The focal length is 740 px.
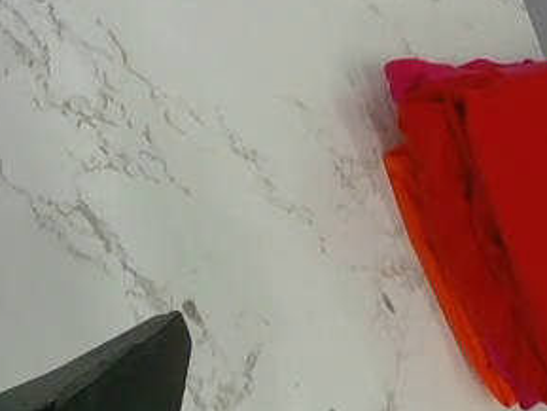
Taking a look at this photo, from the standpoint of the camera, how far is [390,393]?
1.376 feet

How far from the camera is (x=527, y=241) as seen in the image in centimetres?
41.8

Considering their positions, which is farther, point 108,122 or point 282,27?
point 282,27

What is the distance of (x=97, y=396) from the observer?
110mm

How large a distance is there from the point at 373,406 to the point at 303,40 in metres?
0.227

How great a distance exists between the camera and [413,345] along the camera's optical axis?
17.39 inches

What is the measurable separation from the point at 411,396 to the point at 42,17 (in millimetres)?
280

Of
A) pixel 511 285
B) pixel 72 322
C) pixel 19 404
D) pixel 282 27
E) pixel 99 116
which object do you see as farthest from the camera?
pixel 282 27

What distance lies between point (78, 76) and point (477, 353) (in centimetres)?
27.7

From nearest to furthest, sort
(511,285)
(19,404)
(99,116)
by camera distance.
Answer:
1. (19,404)
2. (99,116)
3. (511,285)

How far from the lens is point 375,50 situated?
20.07 inches

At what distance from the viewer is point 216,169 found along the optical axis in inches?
15.96

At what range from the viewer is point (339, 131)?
1.523ft

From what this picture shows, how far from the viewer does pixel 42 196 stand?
350 millimetres

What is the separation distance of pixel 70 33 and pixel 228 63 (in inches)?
3.41

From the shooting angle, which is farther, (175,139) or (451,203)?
(451,203)

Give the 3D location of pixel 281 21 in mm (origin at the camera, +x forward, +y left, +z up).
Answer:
(468, -6, 113)

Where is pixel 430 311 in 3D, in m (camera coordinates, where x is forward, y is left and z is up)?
(0.458, -0.099, -0.067)

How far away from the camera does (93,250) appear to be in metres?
0.354

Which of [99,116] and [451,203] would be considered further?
[451,203]

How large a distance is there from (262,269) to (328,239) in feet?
0.166

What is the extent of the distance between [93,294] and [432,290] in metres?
0.215

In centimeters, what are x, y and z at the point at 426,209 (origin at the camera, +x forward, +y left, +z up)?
(45.6, -9.6, -0.2)
